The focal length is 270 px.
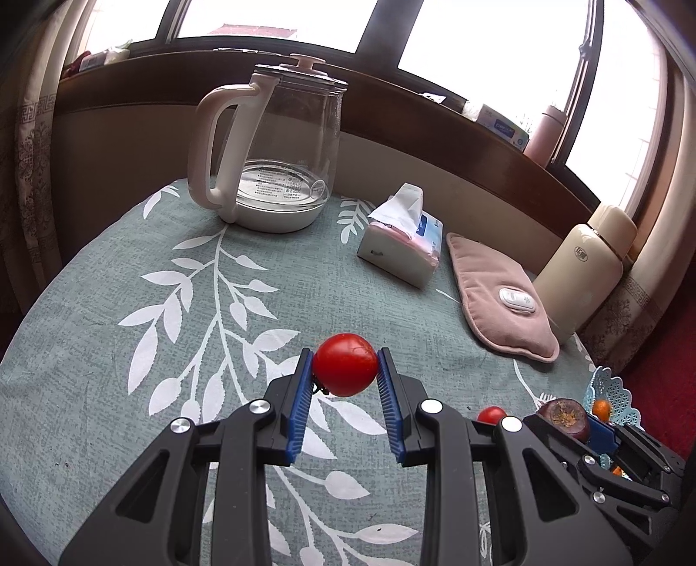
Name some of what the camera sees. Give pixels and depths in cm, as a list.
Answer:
- red tomato (345, 364): 10.8 cm

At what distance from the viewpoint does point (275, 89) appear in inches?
7.91

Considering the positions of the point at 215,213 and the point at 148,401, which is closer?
the point at 148,401

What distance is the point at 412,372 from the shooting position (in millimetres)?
214

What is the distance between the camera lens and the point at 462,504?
41 mm

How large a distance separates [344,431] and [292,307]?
109 millimetres

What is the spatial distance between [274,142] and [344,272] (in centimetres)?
16.6

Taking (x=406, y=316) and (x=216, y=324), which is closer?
(x=216, y=324)

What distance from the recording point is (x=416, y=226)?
312 millimetres

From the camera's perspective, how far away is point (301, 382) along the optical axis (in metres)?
0.096

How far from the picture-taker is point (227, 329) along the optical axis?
18.4 centimetres

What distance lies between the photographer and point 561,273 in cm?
31.7

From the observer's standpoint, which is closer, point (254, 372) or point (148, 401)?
point (148, 401)

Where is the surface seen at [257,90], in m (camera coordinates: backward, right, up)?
(-0.192, -0.082, 0.185)

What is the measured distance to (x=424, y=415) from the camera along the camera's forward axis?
0.245 ft

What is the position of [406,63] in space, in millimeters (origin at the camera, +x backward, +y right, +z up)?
(-430, 138, 500)

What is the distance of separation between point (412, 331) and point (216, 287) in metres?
0.179

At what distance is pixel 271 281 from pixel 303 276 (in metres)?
0.033
